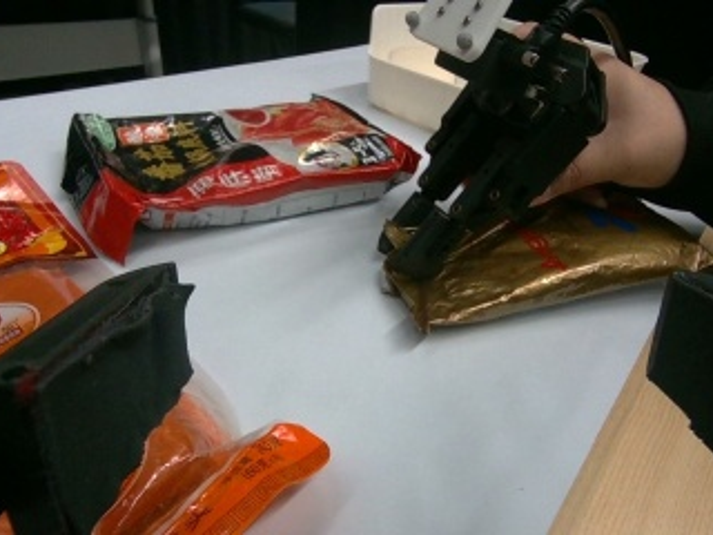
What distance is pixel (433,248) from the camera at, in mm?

I'd say 245mm.

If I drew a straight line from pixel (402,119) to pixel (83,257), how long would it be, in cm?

Just about 33.0cm.

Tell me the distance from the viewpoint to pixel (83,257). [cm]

Estimated at 24.8cm.

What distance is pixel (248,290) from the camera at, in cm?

Close to 25.4cm.

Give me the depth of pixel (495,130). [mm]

I'd estimate 258mm.

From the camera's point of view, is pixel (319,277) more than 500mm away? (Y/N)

N.

